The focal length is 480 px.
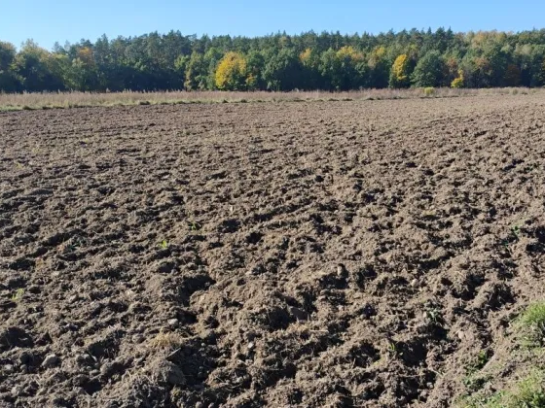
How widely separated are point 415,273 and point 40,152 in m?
10.7

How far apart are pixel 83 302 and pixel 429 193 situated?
232 inches

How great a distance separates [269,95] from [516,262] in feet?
91.3

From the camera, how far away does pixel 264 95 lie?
106 ft

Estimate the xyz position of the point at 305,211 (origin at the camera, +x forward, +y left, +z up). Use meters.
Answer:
(7.83, -0.54, -0.12)

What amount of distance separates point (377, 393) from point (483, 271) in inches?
96.3

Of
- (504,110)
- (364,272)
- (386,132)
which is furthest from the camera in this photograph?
(504,110)

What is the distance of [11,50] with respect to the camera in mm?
56283

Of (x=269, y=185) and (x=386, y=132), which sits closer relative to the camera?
(x=269, y=185)

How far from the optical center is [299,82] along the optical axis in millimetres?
64772

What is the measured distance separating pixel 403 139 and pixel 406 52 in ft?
212

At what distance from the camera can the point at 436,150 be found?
12.0 metres

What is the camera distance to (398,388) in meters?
3.88

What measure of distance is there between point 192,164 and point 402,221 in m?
5.60

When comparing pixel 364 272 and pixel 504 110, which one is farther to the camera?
pixel 504 110

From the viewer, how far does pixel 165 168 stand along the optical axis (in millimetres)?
10757

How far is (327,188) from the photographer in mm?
8997

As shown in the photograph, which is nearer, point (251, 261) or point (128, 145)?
point (251, 261)

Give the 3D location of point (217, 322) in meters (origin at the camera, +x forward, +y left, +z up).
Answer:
(4.93, 0.56, -1.21)

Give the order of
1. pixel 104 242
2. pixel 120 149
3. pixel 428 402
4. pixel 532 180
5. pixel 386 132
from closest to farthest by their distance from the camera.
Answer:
pixel 428 402 < pixel 104 242 < pixel 532 180 < pixel 120 149 < pixel 386 132

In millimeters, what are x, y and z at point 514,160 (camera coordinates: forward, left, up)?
(10454, -5409, 970)

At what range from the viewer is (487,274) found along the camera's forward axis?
546cm

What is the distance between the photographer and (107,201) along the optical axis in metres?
8.46
